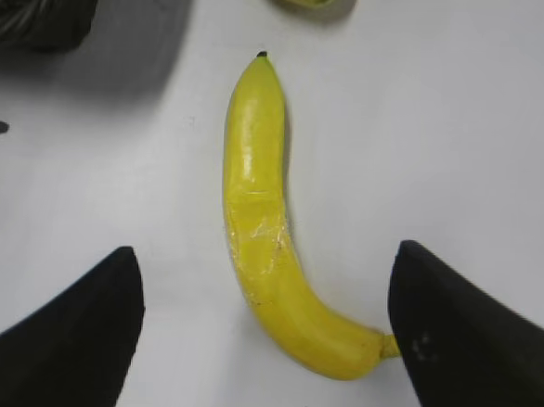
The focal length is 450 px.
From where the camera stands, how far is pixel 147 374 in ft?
0.803

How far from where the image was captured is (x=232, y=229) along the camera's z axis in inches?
8.75

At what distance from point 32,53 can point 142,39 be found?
0.057 meters

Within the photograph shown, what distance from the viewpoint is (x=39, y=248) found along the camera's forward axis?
240mm

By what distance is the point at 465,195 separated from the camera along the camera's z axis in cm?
25.3

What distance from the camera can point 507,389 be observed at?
0.070 meters

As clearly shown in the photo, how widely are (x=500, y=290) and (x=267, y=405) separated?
14.2 centimetres

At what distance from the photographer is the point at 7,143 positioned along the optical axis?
23.9 centimetres

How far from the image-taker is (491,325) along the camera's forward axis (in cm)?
8.2

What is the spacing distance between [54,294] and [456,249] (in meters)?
0.216

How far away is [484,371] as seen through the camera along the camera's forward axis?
0.077m

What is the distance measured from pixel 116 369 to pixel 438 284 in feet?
0.239

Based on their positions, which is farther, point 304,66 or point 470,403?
point 304,66

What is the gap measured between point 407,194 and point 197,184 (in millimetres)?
115

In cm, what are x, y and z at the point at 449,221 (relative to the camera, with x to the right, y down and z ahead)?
(9.8, 1.0, 25.3)

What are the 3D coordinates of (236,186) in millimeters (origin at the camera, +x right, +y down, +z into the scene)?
(-17, -8, 221)

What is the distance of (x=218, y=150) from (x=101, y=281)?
15.4 centimetres

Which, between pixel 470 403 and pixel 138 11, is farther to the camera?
pixel 138 11

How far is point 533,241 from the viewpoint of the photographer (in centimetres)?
25.5

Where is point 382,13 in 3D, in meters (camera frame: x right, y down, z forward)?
(0.061, -0.106, 0.251)
